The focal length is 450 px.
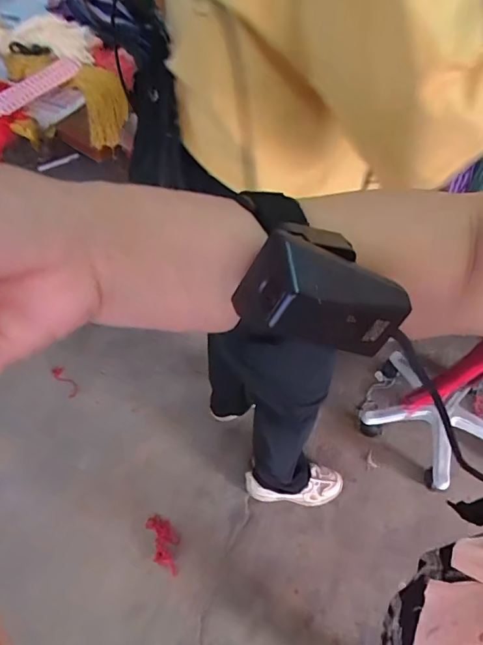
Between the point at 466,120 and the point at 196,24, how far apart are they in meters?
0.229

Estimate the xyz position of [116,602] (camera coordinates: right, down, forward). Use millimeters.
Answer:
(-269, 601, 977)

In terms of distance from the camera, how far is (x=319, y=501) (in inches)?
44.68

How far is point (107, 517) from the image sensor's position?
106.4 centimetres

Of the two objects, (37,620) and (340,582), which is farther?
(340,582)

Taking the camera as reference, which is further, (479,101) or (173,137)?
(173,137)

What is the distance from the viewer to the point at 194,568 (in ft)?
3.419

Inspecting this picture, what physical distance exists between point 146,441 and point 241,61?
0.963m

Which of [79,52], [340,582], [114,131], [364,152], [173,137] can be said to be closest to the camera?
[364,152]

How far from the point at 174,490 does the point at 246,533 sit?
0.204 m

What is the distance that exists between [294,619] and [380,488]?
383mm

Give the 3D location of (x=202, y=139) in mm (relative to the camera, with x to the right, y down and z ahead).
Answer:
(-43, -201, 499)

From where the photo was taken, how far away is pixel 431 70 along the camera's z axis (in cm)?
31.5

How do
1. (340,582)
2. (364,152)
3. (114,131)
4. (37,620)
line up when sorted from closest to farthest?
(364,152) → (37,620) → (340,582) → (114,131)

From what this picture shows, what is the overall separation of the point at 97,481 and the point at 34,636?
31.2 cm

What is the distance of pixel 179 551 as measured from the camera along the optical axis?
3.471 ft

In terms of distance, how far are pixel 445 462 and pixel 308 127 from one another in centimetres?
102.9

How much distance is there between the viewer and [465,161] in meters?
0.381

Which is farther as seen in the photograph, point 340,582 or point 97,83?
point 97,83

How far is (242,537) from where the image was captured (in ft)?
3.569

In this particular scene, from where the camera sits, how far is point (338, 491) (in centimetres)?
116.2

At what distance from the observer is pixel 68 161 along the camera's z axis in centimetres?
177.9

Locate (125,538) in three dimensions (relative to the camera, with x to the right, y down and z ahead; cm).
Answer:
(-26.9, 50.0, 105.4)
